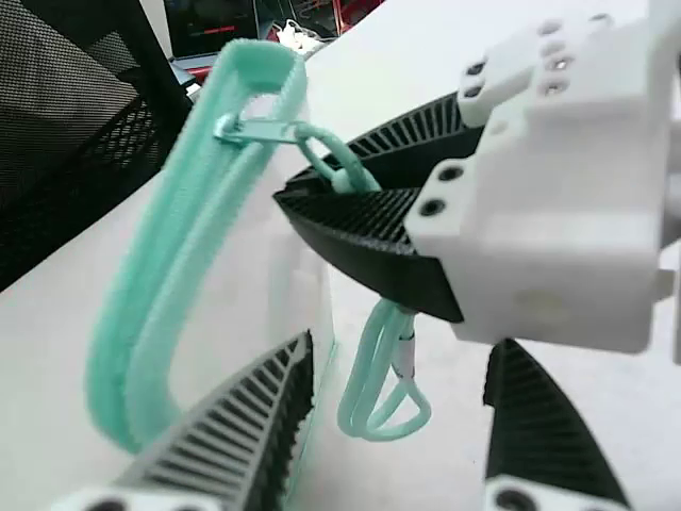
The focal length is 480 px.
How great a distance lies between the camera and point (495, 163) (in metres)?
0.10

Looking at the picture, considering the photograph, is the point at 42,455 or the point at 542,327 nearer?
the point at 542,327

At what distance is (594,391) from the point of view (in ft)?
0.88

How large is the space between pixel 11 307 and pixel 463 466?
1.342ft

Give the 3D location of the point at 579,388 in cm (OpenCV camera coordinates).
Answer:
(13.4, 7.4, 27.1)

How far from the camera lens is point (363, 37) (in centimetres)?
57.7

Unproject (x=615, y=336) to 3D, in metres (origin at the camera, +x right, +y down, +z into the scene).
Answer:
(0.055, 0.016, 0.097)

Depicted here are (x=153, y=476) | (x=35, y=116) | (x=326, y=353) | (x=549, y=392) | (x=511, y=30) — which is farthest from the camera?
(x=35, y=116)

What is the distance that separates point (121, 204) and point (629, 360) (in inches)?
17.92

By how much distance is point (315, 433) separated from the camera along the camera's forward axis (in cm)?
29.3

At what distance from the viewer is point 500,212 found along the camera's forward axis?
0.316 feet

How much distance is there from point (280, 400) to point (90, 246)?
16.78 inches

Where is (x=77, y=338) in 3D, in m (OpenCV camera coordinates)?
(-0.214, 0.066, 0.392)

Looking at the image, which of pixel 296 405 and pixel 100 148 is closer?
pixel 296 405

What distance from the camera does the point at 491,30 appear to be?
0.52 m

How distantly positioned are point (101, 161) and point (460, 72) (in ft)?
1.90

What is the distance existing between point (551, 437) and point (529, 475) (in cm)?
1.2

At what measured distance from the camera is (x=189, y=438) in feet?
0.30

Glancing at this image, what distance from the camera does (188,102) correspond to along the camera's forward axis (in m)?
0.82

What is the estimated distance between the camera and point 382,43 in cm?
55.9

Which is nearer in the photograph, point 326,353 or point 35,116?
point 326,353

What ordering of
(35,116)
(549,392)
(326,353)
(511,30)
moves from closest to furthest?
(549,392) < (326,353) < (511,30) < (35,116)

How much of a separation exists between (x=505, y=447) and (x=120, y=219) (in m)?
0.46
